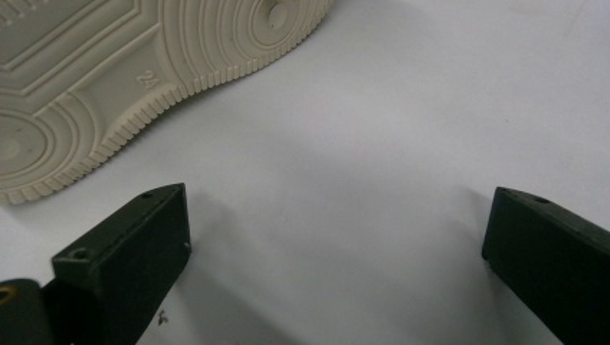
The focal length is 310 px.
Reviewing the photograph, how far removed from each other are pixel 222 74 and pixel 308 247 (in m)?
0.076

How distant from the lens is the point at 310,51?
14.1 centimetres

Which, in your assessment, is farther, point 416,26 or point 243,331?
point 416,26

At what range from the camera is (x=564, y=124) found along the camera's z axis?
0.120m

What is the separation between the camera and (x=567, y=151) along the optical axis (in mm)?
116

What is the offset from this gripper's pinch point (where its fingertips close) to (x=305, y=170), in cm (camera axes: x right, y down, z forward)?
(-0.8, -0.7, 0.4)

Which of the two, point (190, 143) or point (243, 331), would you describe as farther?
point (190, 143)

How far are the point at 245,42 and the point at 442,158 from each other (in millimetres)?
87

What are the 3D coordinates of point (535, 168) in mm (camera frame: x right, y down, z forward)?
(80, -1, 108)

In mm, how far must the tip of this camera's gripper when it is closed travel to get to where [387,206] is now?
21

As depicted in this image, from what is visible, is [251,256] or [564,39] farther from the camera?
[564,39]

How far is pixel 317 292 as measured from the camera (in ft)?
0.291

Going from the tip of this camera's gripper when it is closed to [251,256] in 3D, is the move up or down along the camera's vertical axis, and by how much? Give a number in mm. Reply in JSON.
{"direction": "down", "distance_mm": 21}

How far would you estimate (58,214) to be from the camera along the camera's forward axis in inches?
3.96

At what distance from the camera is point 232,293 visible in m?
0.087

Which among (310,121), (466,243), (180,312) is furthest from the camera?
(310,121)

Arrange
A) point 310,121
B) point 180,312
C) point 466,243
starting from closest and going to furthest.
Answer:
point 180,312 → point 466,243 → point 310,121

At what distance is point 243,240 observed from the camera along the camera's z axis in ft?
0.346

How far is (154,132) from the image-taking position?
0.408ft

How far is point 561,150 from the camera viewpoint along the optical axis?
11.7 centimetres

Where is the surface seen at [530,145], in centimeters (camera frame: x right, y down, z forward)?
(8.6, -1.0, 11.8)

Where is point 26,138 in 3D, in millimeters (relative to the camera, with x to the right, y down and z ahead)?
(-85, -10, 95)

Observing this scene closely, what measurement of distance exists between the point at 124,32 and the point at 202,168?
48 millimetres

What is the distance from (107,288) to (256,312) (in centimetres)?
4.1

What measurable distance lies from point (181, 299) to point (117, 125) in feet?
0.219

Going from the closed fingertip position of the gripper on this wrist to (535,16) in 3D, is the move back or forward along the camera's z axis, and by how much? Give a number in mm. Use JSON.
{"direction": "forward", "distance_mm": 34}
